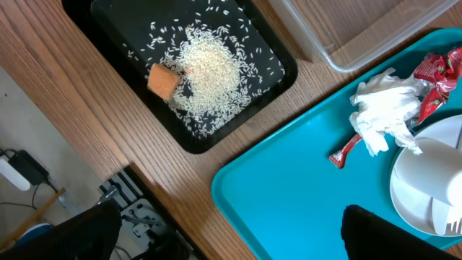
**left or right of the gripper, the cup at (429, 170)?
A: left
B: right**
B

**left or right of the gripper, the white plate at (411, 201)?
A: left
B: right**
B

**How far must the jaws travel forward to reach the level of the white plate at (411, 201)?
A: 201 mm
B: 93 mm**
A

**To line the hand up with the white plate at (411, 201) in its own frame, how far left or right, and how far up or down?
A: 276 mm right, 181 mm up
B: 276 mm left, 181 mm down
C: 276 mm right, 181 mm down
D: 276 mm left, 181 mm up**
C

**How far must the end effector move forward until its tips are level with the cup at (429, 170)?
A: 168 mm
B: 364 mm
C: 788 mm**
A

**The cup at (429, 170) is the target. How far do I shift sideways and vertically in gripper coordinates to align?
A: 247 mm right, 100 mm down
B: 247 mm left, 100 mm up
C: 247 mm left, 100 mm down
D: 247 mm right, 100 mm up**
A

